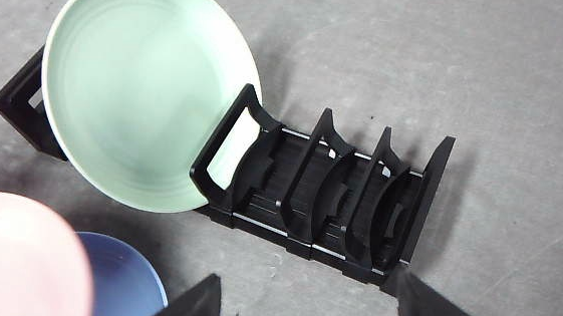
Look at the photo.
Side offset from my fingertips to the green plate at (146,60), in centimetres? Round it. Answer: left: 14 centimetres
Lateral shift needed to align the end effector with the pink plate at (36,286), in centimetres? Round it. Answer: left: 19 centimetres
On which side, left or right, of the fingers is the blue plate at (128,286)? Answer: left
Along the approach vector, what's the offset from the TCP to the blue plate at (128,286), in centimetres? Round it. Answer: 23 centimetres
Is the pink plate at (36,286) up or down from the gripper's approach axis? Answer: down
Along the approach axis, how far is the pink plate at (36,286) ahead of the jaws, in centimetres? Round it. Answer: 17 centimetres
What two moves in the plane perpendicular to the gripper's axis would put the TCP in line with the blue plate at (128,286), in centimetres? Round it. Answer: left: 15 centimetres, down: 16 centimetres
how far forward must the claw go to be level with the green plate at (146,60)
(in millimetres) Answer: 303 millimetres
